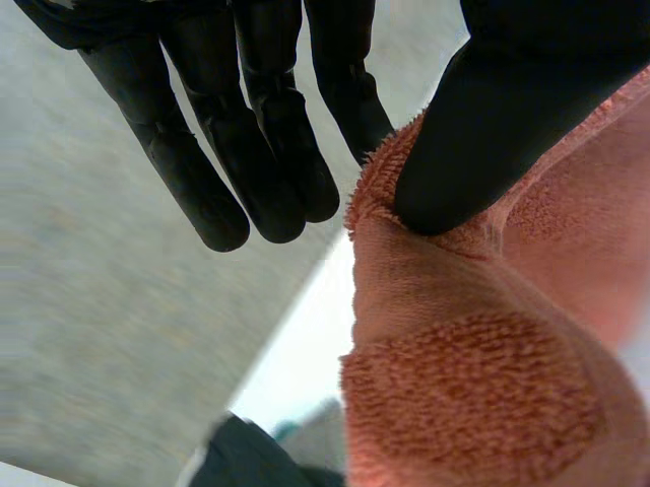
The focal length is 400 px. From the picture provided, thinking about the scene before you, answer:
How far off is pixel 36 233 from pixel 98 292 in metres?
0.12

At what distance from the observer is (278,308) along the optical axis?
2.495 ft

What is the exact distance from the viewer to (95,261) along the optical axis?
0.60 m

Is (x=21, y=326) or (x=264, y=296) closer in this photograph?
(x=21, y=326)

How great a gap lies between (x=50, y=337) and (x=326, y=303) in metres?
0.42

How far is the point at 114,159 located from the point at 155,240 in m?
0.14

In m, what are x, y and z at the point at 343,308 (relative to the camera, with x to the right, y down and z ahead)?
(0.029, 0.102, 0.656)

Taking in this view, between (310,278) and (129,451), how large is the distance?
1.386 feet

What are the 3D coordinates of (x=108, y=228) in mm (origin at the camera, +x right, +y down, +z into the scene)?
(-331, -28, 603)

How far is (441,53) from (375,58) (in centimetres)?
19.8

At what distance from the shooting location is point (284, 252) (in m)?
0.76

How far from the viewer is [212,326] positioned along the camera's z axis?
0.70 meters

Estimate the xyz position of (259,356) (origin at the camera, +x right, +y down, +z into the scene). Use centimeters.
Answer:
(-12.4, 20.5, 74.4)

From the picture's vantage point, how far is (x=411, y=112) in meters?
0.89

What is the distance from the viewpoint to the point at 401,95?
0.88 meters

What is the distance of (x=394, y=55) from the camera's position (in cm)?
85.8

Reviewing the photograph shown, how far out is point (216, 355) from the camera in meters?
0.70

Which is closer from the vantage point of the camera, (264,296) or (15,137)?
(15,137)

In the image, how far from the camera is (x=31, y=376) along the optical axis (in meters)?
0.57

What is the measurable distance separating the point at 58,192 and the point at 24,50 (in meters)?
0.19
